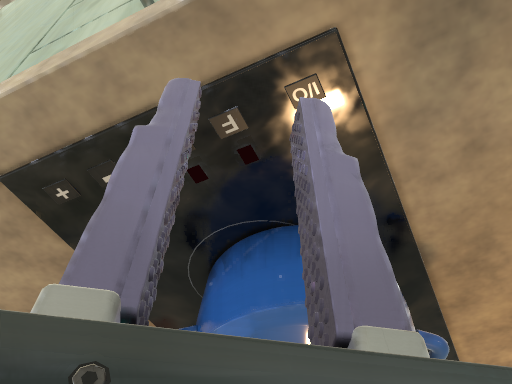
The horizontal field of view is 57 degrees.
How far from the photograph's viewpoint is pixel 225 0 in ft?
0.96

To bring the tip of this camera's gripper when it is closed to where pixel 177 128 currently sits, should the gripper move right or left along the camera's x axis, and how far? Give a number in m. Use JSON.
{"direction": "left", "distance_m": 0.019}

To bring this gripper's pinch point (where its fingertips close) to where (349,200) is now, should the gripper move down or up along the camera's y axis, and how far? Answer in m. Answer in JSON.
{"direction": "down", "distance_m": 0.031}

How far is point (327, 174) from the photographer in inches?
4.79

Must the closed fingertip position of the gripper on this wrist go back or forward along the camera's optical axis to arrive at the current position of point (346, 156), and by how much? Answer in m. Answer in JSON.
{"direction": "back", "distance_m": 0.035}

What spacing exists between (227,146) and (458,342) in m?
0.38

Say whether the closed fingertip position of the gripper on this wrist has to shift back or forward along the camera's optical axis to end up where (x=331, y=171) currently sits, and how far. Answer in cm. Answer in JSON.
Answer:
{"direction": "back", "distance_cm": 4.3}

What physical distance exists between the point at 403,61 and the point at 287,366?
297mm

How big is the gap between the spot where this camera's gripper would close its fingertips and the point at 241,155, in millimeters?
199

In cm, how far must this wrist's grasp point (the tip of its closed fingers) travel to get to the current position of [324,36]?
16.2

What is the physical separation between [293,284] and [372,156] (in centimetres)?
11.6

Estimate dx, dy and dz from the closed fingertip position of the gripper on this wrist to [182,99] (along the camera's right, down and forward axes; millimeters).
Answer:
(-19, 0, -22)

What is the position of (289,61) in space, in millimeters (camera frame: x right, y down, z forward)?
(22, -87, 314)

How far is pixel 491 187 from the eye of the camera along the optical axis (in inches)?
15.45

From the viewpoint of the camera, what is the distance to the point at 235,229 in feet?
1.37

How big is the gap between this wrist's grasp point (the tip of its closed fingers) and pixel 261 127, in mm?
184

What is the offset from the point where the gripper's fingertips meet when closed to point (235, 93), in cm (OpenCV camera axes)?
(-1.1, -4.0, 16.4)

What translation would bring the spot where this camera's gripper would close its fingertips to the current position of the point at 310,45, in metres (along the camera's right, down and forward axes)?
(0.039, -0.067, 0.141)

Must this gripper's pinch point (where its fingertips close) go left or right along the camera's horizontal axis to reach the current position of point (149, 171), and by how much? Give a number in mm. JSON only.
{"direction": "left", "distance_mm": 22}

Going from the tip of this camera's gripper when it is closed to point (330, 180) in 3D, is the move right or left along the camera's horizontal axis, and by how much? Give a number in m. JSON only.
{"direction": "right", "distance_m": 0.022}
